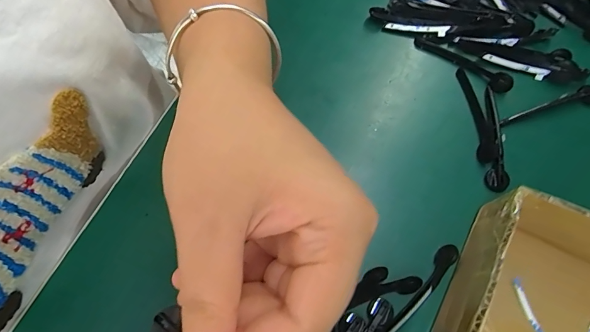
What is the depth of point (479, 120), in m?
0.243
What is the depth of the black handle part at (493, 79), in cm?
26.2
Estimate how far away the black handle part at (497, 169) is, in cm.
23.8
